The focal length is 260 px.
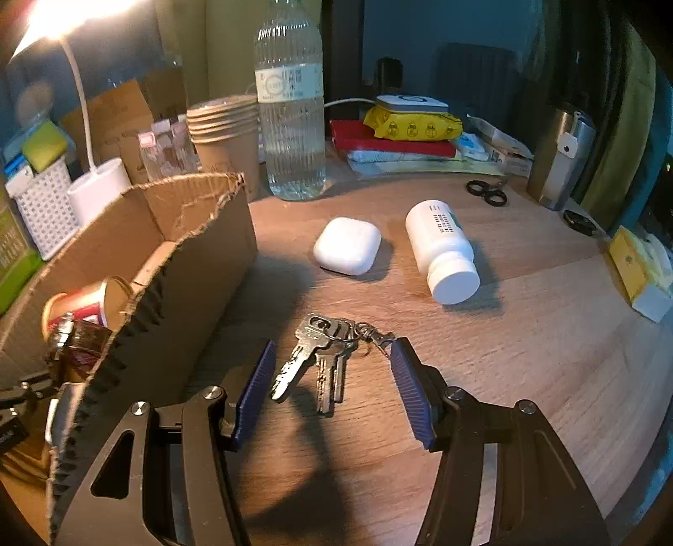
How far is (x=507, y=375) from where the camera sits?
129 millimetres

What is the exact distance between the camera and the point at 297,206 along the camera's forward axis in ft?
0.84

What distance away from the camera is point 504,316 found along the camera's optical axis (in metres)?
0.16

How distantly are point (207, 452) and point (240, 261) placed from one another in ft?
0.44

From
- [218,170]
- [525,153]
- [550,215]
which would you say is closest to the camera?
[218,170]

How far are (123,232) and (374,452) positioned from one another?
24.2 centimetres

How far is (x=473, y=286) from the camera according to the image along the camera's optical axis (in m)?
0.15

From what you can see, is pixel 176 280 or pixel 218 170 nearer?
pixel 176 280

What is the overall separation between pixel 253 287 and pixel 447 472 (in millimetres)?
167

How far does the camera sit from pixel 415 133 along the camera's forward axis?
30.4 centimetres

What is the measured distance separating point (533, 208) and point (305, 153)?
311 mm

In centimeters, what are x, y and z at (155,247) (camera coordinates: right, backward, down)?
(-16.7, -20.2, -2.6)

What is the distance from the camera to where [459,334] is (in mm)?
154

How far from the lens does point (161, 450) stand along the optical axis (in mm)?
52

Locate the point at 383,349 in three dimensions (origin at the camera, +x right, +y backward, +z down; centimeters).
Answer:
(3.1, -14.8, 4.5)

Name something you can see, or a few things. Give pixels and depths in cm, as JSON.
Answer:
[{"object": "keys", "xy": [320, 357], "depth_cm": 14.3}, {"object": "table", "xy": [526, 336], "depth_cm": 14.7}]

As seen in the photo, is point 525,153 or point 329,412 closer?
point 329,412

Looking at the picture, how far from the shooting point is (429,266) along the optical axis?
6.43 inches
